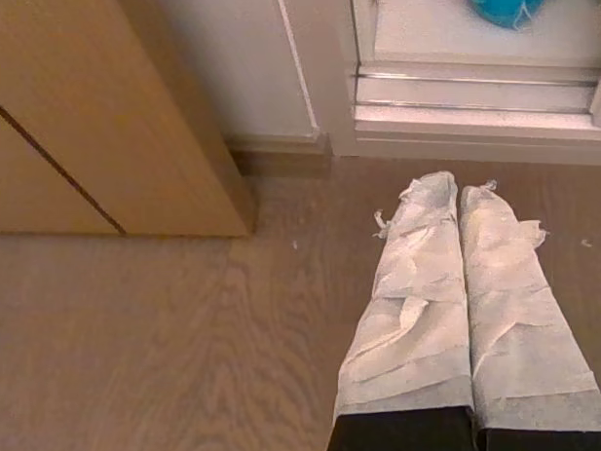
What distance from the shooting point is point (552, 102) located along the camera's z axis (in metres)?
0.761

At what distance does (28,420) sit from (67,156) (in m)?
0.325

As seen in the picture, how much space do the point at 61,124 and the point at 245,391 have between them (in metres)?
0.348

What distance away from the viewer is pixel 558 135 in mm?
759

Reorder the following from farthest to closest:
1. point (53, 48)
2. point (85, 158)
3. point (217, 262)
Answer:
point (217, 262)
point (85, 158)
point (53, 48)

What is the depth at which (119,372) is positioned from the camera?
77.7 centimetres

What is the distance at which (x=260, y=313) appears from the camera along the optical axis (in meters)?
0.779

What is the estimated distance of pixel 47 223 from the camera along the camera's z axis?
0.815 metres

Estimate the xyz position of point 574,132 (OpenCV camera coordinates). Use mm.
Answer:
(340, -116, 751)

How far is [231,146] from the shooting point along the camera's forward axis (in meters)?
0.816

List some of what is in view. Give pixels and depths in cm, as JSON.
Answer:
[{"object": "bottom shelf", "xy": [431, 20], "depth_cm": 82.8}, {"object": "floor", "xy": [60, 372], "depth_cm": 79.0}]

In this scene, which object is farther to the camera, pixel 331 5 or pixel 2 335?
pixel 2 335

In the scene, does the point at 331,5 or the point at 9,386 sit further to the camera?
the point at 9,386

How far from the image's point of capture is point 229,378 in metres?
0.752

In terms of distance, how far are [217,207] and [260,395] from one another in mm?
219

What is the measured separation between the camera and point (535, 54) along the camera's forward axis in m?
0.785

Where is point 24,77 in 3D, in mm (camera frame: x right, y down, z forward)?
(-216, -118, 538)

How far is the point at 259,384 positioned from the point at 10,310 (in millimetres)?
331
